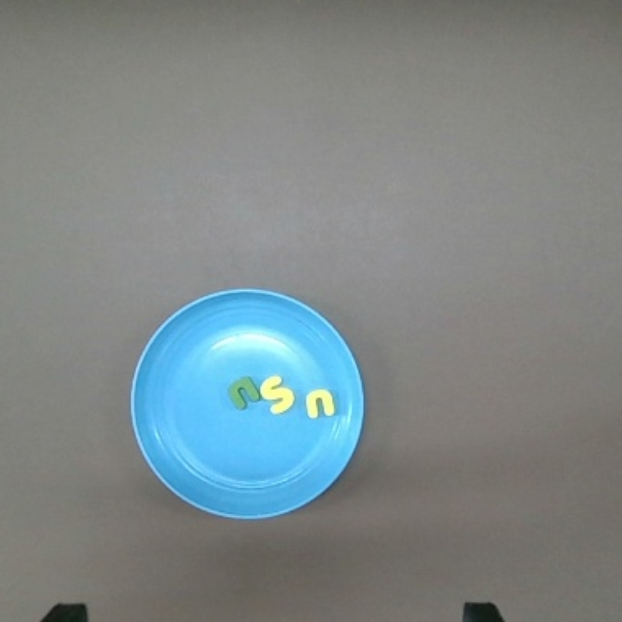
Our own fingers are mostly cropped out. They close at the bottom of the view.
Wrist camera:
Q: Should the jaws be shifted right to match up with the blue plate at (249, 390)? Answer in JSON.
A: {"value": false}
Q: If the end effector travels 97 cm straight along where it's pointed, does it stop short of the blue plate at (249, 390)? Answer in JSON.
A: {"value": false}
